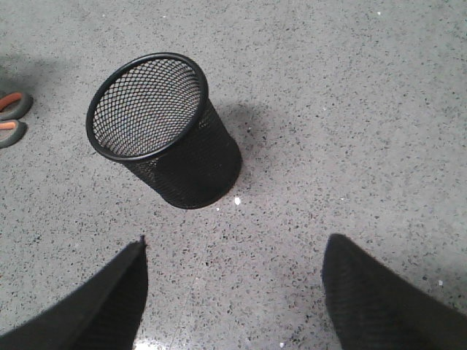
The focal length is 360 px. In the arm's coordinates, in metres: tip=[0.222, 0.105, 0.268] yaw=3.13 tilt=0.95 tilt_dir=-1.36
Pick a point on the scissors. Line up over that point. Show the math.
Scissors: at (15, 105)
Spot straight below the gripper: (307, 326)
Error right in the picture: about -0.310 m
Error up in the picture: about 0.262 m
Picture right, in the arm's axes = (cos(yaw), sin(yaw)) = (cos(3.13), sin(3.13)) = (-1.000, 0.012)
Picture up, in the arm's axes = (-sin(yaw), cos(yaw)) = (-0.012, -1.000)
Move = error right * picture right + error up * picture up = -0.310 * (-1.000, 0.012) + 0.262 * (-0.012, -1.000) = (0.307, -0.266) m
Goal = tip + move = (0.222, 0.105) + (0.307, -0.266) = (0.529, -0.161) m
Distance to move = sqrt(0.307^2 + (-0.266)^2) = 0.406 m
Lined up already (within 0.02 m)? 0.406 >= 0.02, so no
